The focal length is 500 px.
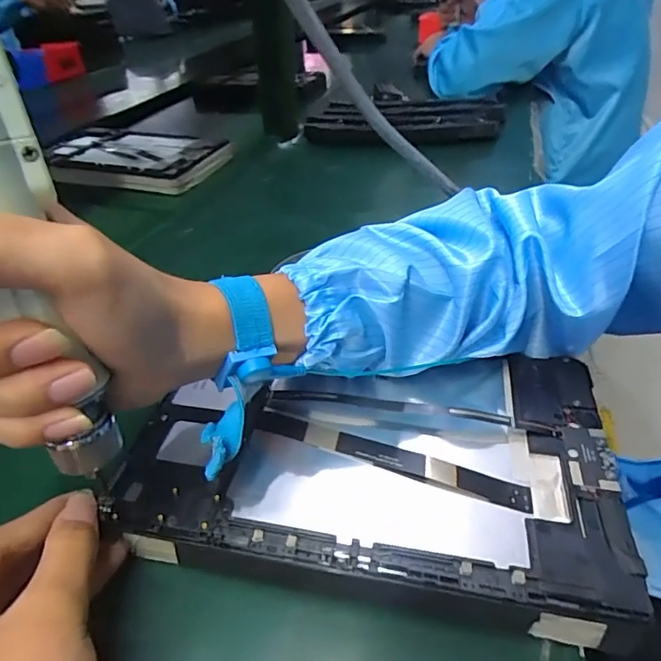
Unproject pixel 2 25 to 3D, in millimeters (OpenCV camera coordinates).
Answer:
(-908, -844, 1378)

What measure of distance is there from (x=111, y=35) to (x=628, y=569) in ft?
5.896

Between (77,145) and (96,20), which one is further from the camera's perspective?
(96,20)

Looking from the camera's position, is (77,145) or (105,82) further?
(105,82)

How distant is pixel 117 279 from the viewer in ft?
0.535

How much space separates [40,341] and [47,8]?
1656 mm

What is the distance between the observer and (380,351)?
0.880ft

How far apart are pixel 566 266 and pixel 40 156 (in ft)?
0.833

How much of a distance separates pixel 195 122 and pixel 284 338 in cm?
89.6

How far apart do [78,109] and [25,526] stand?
3.340 ft

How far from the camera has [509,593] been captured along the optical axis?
0.197 m

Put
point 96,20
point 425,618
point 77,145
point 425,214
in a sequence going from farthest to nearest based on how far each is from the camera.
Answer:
point 96,20 > point 77,145 > point 425,214 > point 425,618

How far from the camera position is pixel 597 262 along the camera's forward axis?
255 millimetres

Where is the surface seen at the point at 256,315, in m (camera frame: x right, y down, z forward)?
(-0.034, -0.007, 0.226)

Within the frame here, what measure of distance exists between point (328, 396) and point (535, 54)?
893 millimetres

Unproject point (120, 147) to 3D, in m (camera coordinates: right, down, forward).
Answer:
(-0.295, -0.258, 0.698)

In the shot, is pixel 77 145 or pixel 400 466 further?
pixel 77 145

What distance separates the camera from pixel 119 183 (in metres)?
0.639

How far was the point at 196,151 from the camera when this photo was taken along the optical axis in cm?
67.2

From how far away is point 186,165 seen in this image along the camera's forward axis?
63.3 centimetres

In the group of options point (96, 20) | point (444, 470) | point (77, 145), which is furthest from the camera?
point (96, 20)

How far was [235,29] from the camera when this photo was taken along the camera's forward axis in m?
1.680

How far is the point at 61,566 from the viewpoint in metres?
0.185
